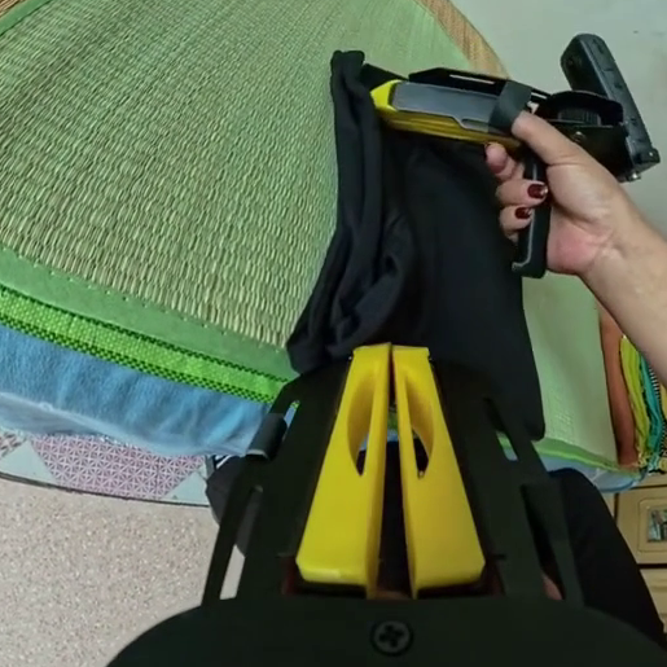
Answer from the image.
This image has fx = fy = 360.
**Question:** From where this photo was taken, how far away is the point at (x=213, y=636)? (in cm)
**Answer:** 4.5

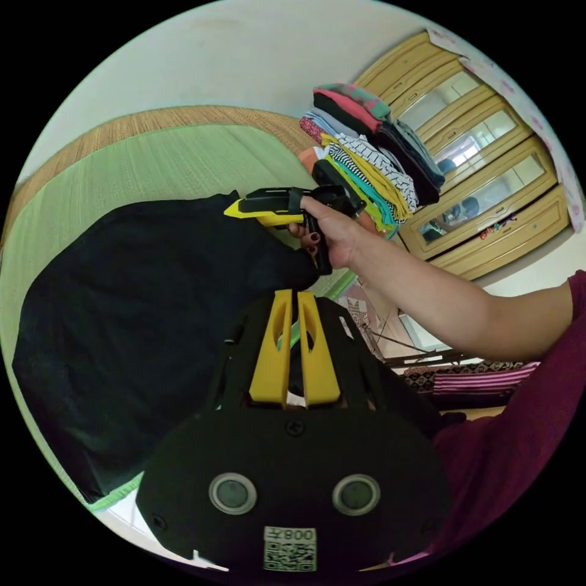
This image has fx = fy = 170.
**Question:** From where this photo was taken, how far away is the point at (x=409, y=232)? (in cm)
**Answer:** 113.3

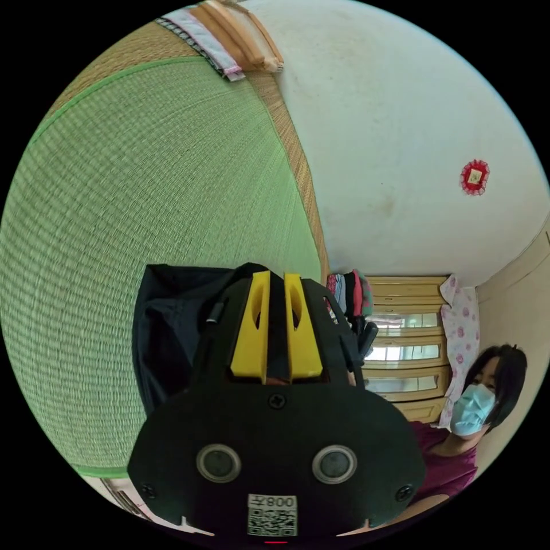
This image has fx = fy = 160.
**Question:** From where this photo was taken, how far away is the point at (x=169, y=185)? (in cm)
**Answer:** 13.9

